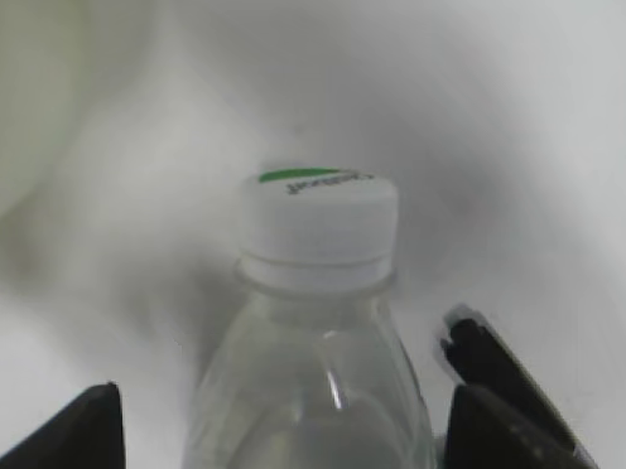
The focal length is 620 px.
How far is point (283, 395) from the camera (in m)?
0.167
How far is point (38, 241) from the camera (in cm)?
15.1
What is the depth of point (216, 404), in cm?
16.8
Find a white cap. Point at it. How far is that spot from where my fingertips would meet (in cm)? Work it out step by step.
Where the fingertips would meet: at (283, 448), depth ≈ 12.0 cm
White cap: at (316, 227), depth ≈ 15.2 cm
Ahead = object depth − fingertip depth = 15.2 − 12.0 = 3.2 cm
Right of the fingertips ≈ 0.9 cm
Down from the fingertips ≈ -4.5 cm
Total distance = √(ahead² + right² + down²) = √(3.2² + 0.9² + (-4.5)²) = 5.6 cm
